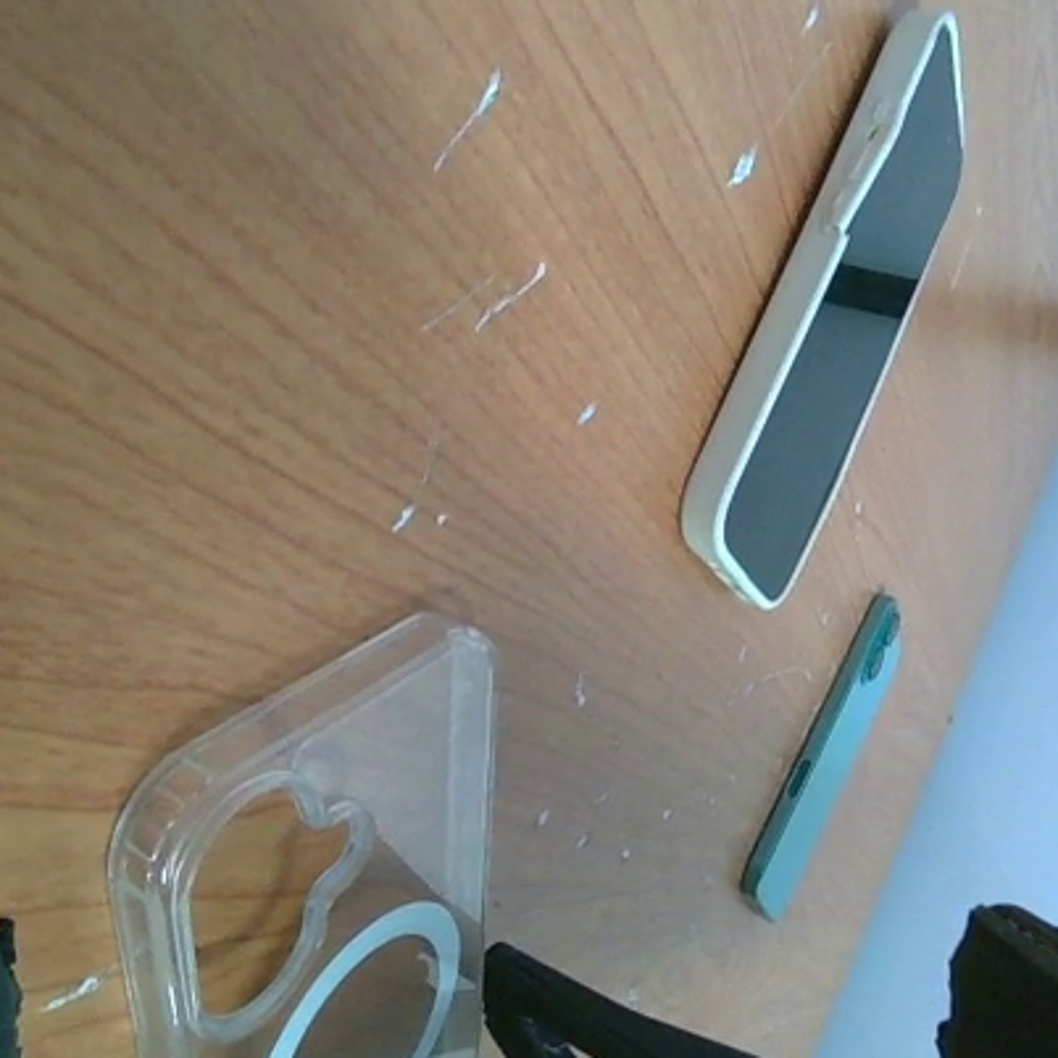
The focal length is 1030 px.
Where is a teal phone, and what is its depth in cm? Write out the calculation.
Pixel: (835, 735)
Opposite edges: (756, 906), (897, 606)
Size in the image = sqrt((897 - 756)^2 + (906 - 606)^2) = 331 px
Real size: about 14.5 cm
Depth = focal length * real size / size in the image = 1030 * 14.5 / 331 = 45.1 cm
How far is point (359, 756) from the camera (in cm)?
17.2
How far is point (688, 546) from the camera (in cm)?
26.1
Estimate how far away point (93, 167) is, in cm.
10.4
